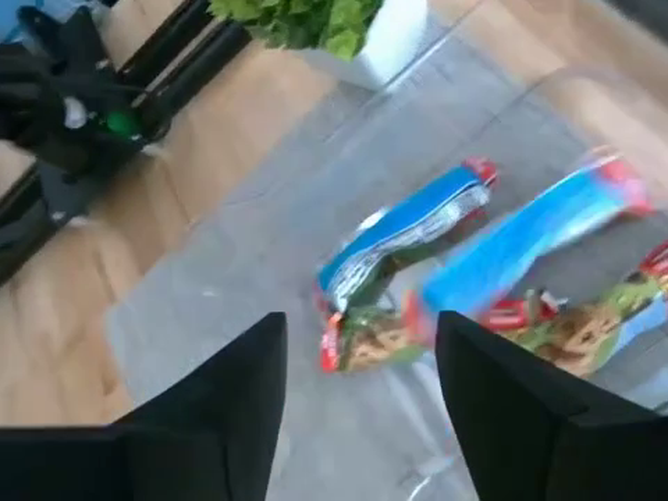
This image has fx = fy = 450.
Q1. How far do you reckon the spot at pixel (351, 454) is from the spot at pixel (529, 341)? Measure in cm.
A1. The distance is about 12.7 cm.

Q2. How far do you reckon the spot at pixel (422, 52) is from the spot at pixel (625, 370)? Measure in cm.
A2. The distance is about 22.7 cm.

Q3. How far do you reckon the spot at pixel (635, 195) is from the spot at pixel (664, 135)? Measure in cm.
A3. The distance is about 4.5 cm.

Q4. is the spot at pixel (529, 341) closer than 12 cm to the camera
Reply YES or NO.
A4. NO

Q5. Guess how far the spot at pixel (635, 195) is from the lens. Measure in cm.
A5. Looks like 22.2 cm.

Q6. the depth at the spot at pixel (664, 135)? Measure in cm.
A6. The depth is 23.8 cm.

